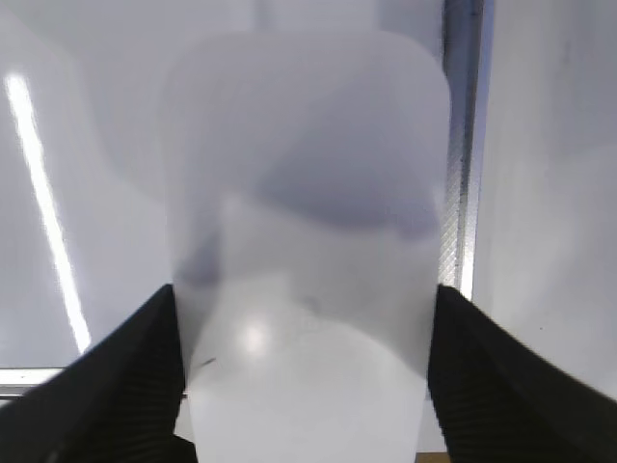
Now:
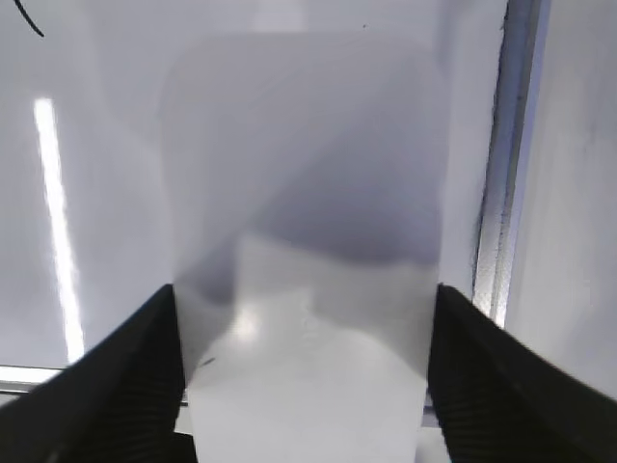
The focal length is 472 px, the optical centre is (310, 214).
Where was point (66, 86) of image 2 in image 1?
out of view
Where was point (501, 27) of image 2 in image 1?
out of view
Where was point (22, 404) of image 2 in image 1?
on the gripper
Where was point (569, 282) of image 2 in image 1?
[544, 232]
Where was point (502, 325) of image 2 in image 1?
[472, 285]
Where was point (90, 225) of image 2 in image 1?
[2, 209]
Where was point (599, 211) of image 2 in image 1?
[574, 149]
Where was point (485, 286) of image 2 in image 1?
[449, 244]
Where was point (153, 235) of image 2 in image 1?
[75, 215]
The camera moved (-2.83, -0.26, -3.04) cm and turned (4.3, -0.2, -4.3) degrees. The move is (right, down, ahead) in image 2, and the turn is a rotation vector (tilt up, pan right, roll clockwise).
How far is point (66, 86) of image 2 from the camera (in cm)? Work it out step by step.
Same point in image 1: out of view, so can't triangulate
Depth by eye: about 24.6 cm
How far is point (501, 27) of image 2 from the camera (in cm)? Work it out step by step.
Same point in image 1: out of view, so can't triangulate
Depth by eye: about 22.1 cm
